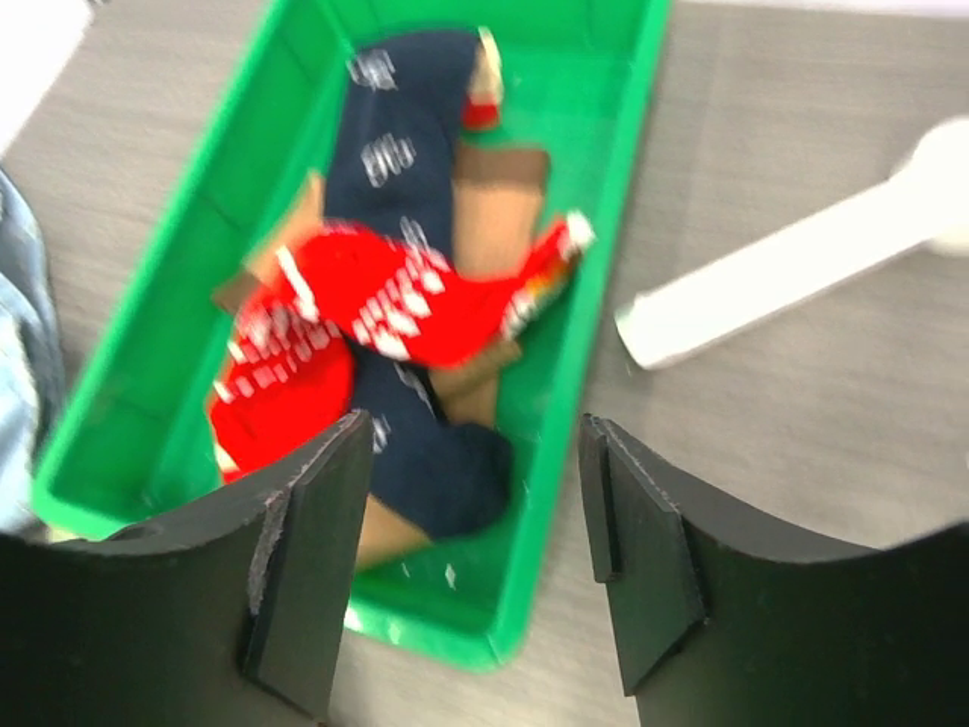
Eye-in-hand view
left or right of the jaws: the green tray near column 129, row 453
Pretty sure it's left.

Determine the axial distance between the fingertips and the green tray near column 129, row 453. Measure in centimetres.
8.4 cm along the approach axis.

